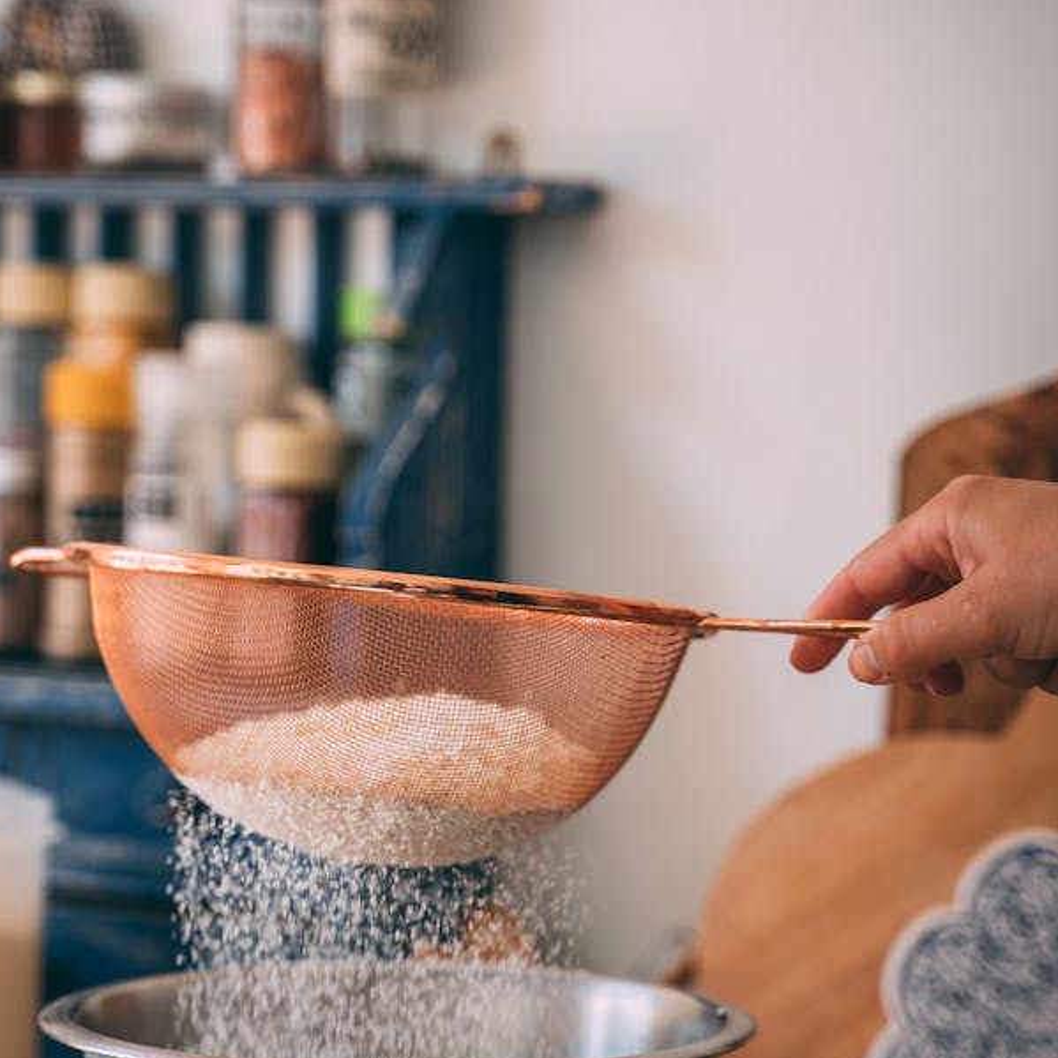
(1) How far does the camera sit from the spice jar @ (x=384, y=4)?
(a) 5 ft (b) 3 ft
Solution: (a)
(2) What depth does the camera see the cork-topped jar @ (x=82, y=486) at?
(a) 3 ft (b) 5 ft
Solution: (b)
